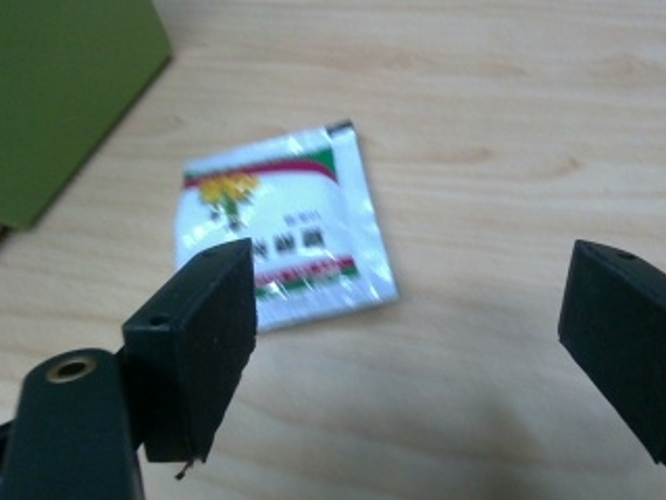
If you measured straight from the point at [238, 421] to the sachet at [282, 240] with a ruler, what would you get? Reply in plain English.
The 3D distance between the point at [238, 421] and the sachet at [282, 240] comes to 5.5 cm.

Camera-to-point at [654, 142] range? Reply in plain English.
Seen from the camera, the point at [654, 142] lies at a depth of 16.8 cm.

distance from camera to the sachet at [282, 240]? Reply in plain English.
The sachet at [282, 240] lies at roughly 14.7 cm from the camera.

